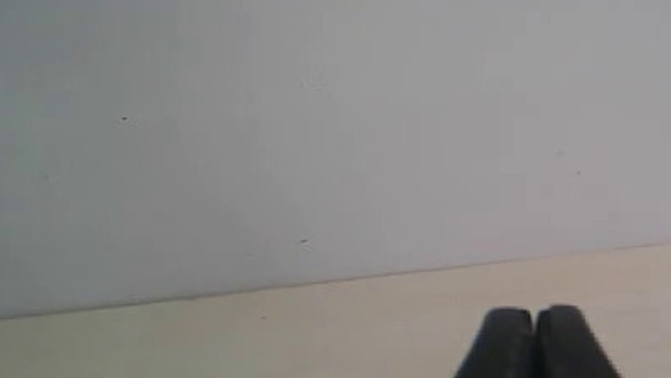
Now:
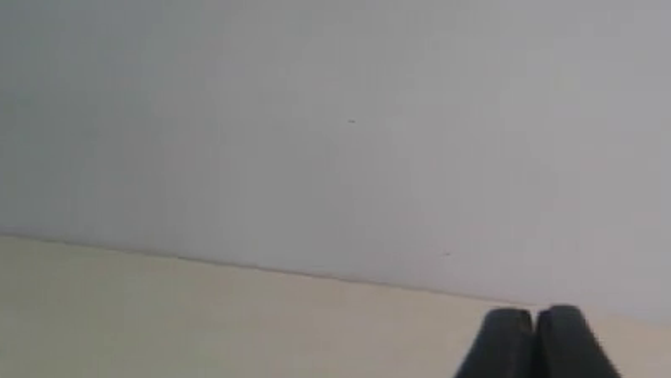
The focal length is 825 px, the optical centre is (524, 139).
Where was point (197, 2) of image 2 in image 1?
out of view
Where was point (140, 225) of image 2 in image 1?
out of view
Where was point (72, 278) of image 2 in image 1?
out of view
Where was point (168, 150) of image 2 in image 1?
out of view
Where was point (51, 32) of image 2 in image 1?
out of view
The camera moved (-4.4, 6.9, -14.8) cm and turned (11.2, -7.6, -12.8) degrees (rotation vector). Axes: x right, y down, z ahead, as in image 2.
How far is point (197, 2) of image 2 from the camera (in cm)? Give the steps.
In image 1: out of view, so can't triangulate
Depth by eye ≈ 72.7 cm
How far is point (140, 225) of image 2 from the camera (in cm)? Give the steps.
In image 1: out of view, so can't triangulate
Depth by eye ≈ 82.4 cm
